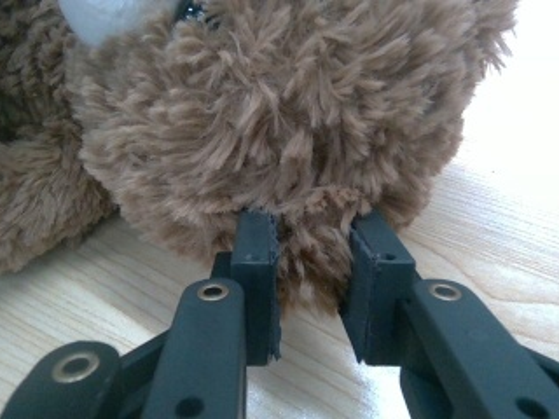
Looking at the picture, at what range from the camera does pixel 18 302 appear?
15.3cm

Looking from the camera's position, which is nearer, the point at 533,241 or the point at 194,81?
the point at 194,81

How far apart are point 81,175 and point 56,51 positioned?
0.048m

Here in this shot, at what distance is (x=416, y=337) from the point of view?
0.217 feet

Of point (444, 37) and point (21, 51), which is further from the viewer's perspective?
point (21, 51)

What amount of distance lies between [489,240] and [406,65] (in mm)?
105

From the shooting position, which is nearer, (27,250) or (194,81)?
(194,81)

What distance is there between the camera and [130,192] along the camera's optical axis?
9.2 cm

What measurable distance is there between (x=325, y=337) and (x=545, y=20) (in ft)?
0.942

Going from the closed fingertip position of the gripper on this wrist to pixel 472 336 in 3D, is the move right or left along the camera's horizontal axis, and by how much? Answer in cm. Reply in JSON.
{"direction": "right", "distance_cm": 2.1}

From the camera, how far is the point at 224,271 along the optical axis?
0.267 feet

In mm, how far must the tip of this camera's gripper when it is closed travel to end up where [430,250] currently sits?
64

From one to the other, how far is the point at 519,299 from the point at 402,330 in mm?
85

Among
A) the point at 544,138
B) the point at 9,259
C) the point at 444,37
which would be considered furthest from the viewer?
the point at 544,138

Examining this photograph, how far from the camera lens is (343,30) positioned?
0.259ft

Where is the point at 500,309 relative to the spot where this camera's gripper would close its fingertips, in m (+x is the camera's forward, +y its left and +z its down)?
(0.017, -0.068, 0.028)

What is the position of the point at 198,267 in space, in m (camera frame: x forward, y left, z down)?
(0.156, 0.033, 0.024)

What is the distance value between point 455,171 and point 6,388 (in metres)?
0.199

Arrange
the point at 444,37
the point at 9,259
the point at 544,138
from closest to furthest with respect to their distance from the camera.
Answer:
the point at 444,37
the point at 9,259
the point at 544,138

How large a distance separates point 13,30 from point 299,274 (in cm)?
14.8

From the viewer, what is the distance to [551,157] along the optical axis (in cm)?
17.6

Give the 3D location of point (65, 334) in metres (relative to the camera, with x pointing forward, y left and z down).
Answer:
(0.141, 0.081, 0.047)

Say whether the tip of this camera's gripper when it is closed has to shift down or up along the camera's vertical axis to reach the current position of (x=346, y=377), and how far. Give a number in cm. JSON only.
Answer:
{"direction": "down", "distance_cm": 4.7}

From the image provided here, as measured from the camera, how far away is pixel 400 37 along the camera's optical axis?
70 mm

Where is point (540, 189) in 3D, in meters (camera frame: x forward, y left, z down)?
(0.164, -0.112, -0.009)

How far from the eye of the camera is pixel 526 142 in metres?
0.185

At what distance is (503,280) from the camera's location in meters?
0.137
